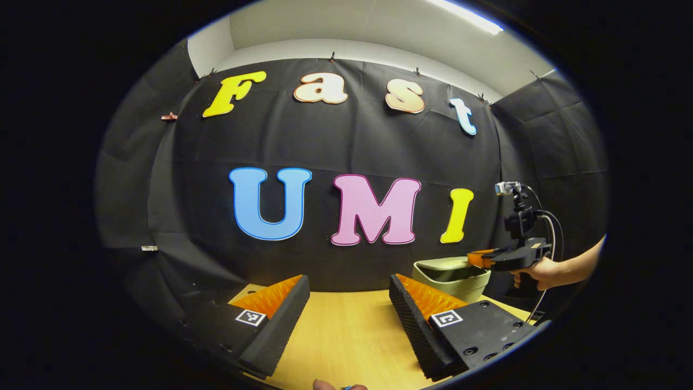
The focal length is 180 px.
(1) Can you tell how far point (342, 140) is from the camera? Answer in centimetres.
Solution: 62.3 centimetres.
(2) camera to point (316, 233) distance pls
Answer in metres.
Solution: 0.643 metres.
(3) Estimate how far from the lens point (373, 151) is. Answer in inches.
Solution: 25.0 inches.
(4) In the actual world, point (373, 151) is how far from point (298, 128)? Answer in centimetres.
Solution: 31.4 centimetres.
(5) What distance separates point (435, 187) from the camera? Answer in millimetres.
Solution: 681 millimetres.
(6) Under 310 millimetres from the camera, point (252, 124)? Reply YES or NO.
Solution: NO.
